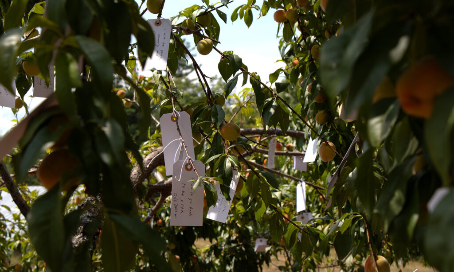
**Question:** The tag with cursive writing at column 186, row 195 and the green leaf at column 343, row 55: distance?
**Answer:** 47.6 cm

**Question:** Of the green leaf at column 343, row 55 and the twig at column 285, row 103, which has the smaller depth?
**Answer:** the green leaf

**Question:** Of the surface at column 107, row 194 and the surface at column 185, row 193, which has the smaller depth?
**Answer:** the surface at column 107, row 194

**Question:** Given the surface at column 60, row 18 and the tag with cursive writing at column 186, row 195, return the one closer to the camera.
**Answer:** the surface at column 60, row 18

